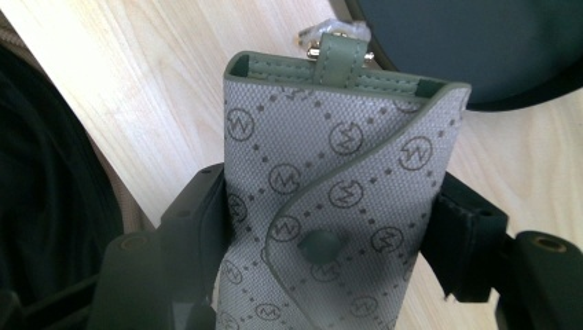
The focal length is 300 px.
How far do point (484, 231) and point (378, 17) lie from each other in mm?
142

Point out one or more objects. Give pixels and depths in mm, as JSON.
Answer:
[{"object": "round snap", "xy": [319, 245], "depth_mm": 73}, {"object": "small strap", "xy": [341, 58], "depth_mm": 66}, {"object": "grey pouch", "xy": [337, 171], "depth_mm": 68}]

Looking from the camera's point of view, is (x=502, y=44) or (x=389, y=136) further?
(x=502, y=44)

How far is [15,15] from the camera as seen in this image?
0.180 metres

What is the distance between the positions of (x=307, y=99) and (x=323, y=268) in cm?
4.4

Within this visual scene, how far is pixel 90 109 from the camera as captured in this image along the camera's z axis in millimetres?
194

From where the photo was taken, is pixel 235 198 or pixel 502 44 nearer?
pixel 235 198

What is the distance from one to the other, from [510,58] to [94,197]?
0.336 meters

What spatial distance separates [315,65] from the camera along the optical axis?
7.0 centimetres

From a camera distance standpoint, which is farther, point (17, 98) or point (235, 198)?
point (17, 98)

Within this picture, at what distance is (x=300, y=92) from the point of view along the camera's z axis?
0.063 meters

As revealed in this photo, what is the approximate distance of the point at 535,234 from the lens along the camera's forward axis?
65mm

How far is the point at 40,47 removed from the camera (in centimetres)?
18.5

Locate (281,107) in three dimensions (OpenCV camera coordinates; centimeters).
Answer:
(-0.2, -1.2, 6.4)

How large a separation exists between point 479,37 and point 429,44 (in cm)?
2.7

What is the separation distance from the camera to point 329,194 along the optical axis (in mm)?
69

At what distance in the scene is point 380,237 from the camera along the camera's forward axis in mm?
73

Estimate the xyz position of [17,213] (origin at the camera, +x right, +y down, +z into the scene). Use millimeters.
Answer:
(-233, 42, 252)
